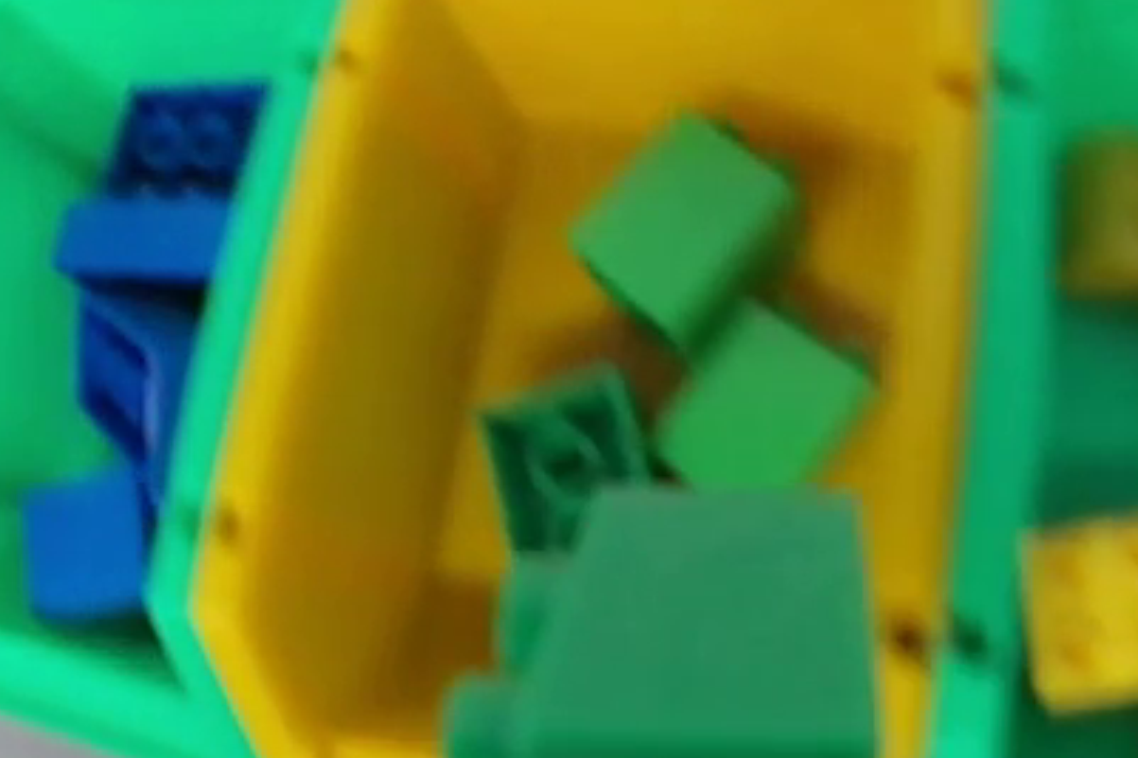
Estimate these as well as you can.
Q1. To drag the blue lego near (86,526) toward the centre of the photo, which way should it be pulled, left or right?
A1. right

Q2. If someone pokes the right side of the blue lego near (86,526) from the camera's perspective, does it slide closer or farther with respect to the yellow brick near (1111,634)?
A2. farther

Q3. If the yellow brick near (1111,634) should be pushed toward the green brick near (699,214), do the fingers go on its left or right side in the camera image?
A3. right

